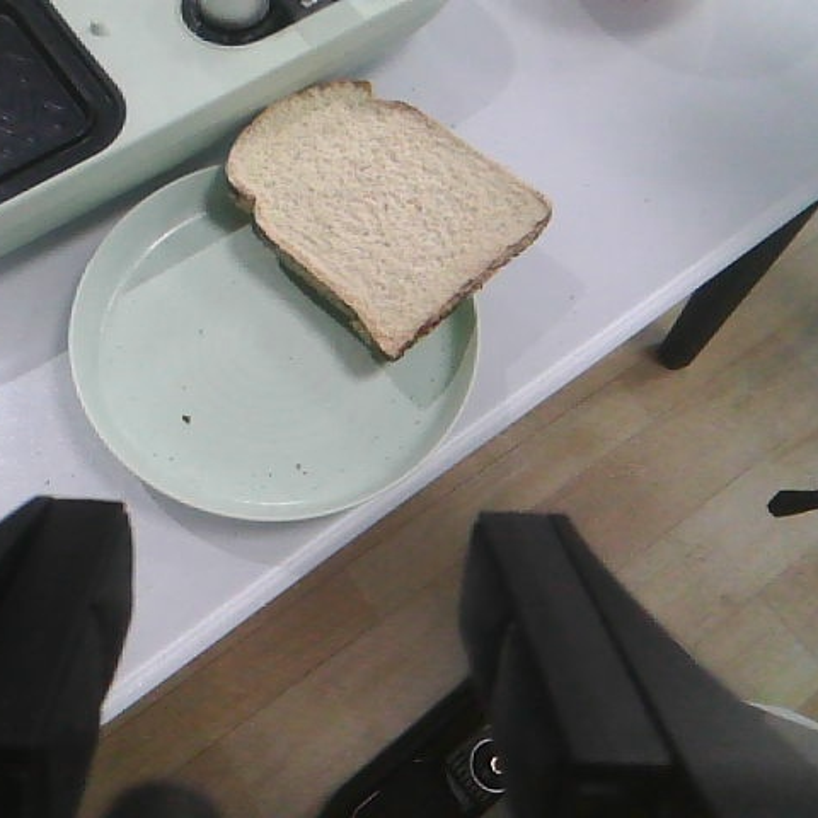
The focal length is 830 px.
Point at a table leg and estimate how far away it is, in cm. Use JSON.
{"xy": [696, 333], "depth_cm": 113.3}
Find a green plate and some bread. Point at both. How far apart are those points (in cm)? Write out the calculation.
Green plate: at (222, 384), depth ≈ 38.4 cm
Bread: at (377, 205), depth ≈ 39.6 cm
Gap across the image ≈ 11.1 cm
Depth gap = 39.6 - 38.4 = 1.2 cm
Distance = sqrt(gap across the image^2 + depth gap^2) = sqrt(11.1^2 + 1.2^2) = 11.2 cm
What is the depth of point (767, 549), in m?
1.128
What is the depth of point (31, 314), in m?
0.404
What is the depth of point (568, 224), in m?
0.428
